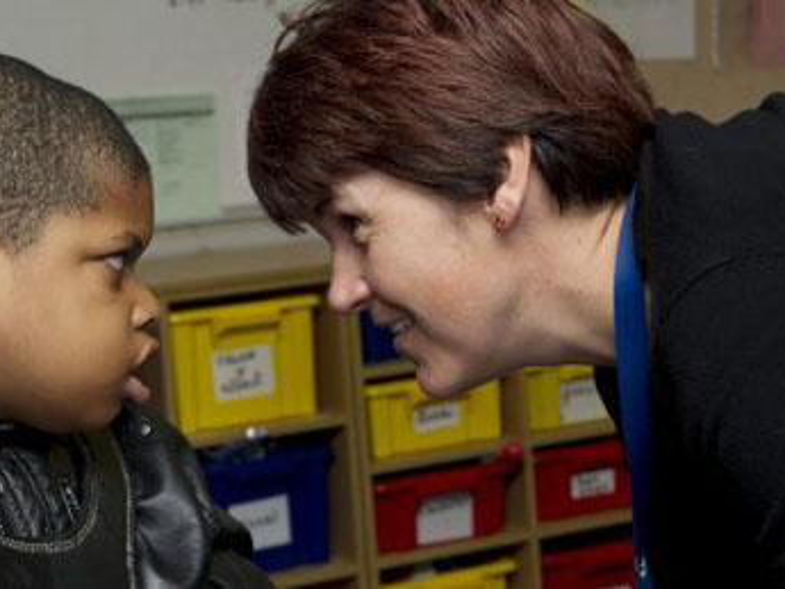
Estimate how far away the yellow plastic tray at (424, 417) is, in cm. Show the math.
Edges: (368, 422), (501, 403)
Actual size ≈ 24.9 cm
Size in the image = √((501 − 368)² + (422 − 403)²) = 134 px
Focal length ≈ 1580 px
Depth = focal length × actual size / size in the image = 1580 × 24.9 / 134 = 293.6 cm
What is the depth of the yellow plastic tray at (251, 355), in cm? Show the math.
Edges: (169, 363), (316, 364)
Actual size ≈ 25.5 cm
Size in the image = √((316 − 169)² + (364 − 363)²) = 147 px
Depth = focal length × actual size / size in the image = 1580 × 25.5 / 147 = 274.1 cm
